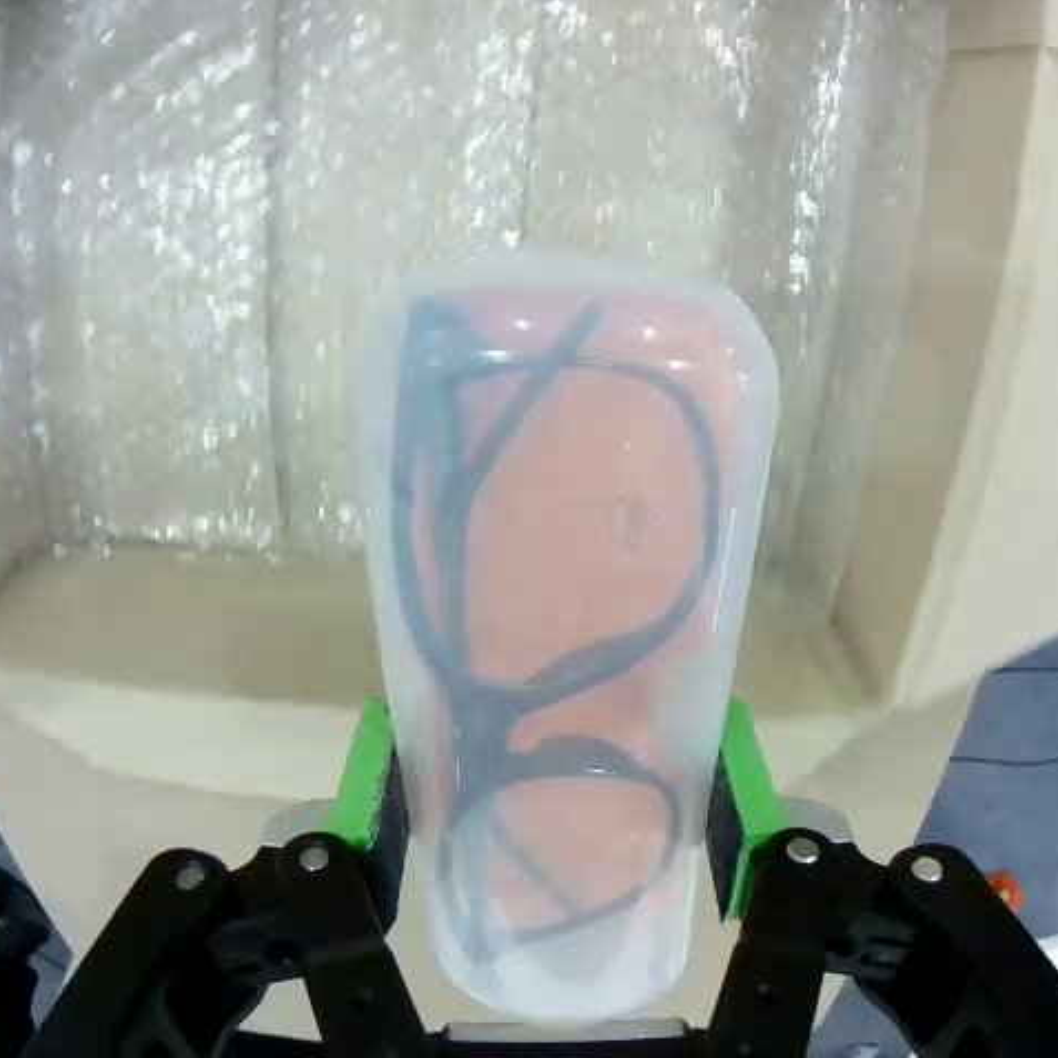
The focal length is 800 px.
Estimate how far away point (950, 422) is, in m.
0.22
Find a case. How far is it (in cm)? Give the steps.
Position in the image: (564, 637)
Endpoints: (375, 615), (736, 661)
Span in the image = sqrt((736 - 375)^2 + (661 - 615)^2) = 364 px
Physical span: about 5.8 cm
Distance from the camera = focal length * physical span / span in the image = 800 * 5.8 / 364 = 12.7 cm
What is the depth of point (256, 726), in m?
0.25
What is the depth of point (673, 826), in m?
0.14
